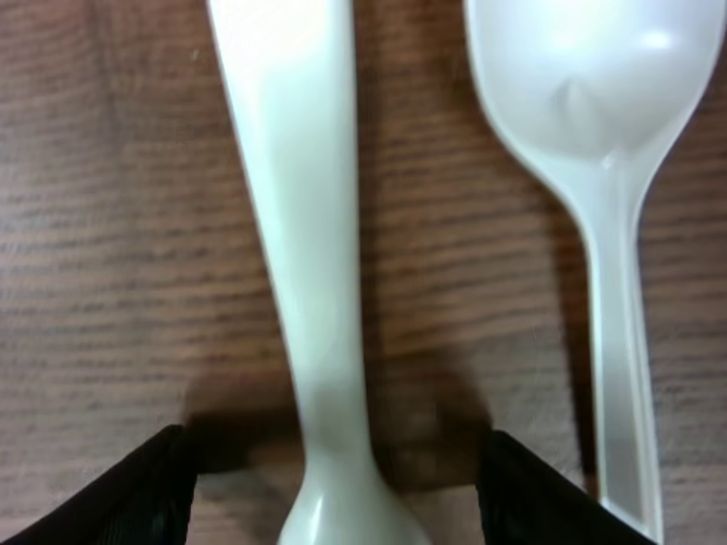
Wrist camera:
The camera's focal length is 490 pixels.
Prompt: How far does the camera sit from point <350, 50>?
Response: Approx. 80mm.

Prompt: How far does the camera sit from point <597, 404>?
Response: Approx. 97mm.

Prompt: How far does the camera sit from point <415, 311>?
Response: Approx. 91mm.

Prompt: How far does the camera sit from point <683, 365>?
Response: Approx. 97mm.

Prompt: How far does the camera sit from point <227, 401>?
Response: Approx. 93mm.

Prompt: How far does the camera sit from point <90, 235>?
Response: Approx. 85mm.

